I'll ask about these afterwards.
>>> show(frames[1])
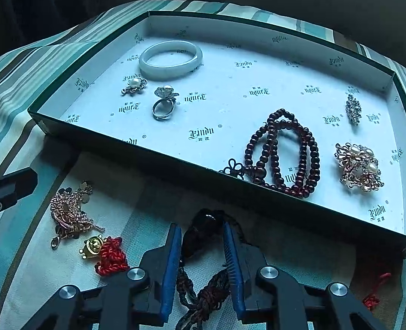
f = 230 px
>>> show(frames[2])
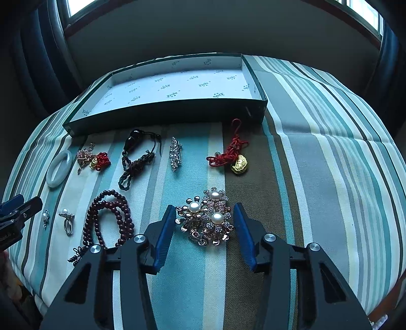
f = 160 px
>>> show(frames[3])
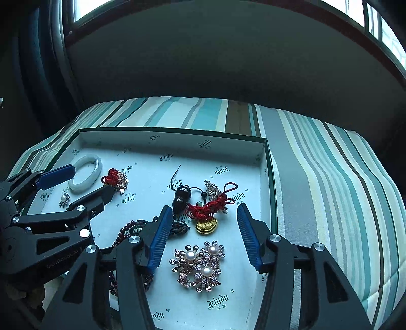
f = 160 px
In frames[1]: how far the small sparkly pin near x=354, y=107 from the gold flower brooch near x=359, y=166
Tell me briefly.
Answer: Around 7.3 centimetres.
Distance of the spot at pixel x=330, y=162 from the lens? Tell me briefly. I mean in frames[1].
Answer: Roughly 15.7 centimetres.
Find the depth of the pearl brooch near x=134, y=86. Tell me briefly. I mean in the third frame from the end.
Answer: The pearl brooch near x=134, y=86 sits about 20.1 centimetres away.
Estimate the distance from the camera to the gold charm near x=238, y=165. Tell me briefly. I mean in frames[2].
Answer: 14.4 centimetres.
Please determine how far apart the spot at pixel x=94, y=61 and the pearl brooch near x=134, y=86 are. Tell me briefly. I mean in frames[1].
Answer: About 6.5 centimetres, straight-line.
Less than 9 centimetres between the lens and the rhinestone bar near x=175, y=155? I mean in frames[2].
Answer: No.
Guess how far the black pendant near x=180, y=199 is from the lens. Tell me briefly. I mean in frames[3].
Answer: Depth: 15.0 centimetres.
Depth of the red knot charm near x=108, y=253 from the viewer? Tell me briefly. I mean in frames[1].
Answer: I'd say 11.6 centimetres.
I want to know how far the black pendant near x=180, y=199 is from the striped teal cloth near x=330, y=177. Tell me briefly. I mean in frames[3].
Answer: It comes to 21.7 centimetres.
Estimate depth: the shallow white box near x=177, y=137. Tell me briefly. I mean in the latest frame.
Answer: Somewhere near 20.0 centimetres.
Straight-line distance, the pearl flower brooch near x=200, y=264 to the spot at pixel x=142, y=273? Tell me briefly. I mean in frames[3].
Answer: Roughly 6.3 centimetres in a straight line.
